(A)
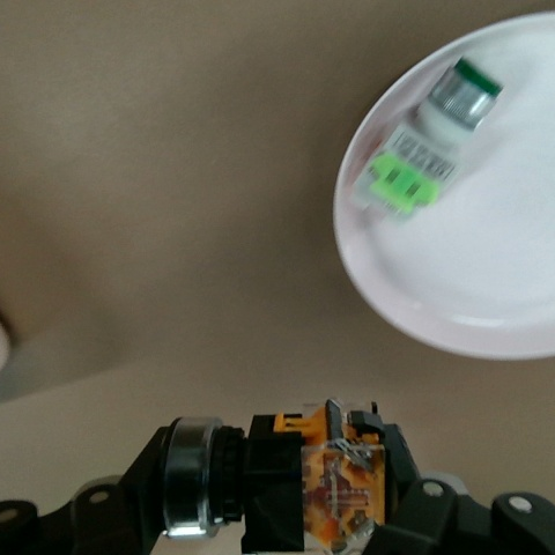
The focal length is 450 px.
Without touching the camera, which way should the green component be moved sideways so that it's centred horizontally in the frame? Left.
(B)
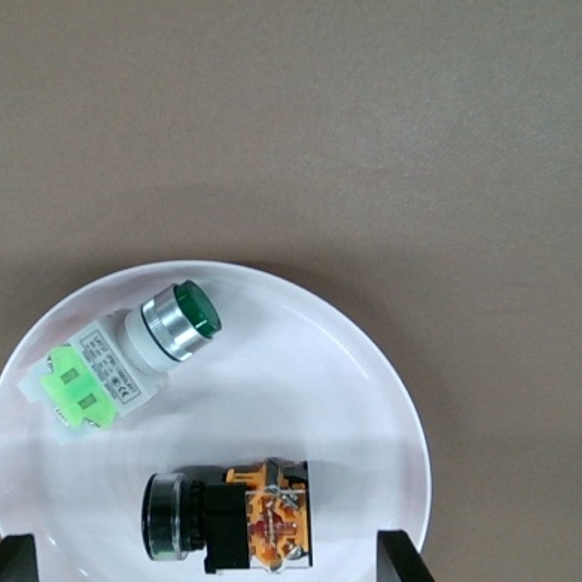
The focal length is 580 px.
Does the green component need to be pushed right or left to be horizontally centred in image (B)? Right.
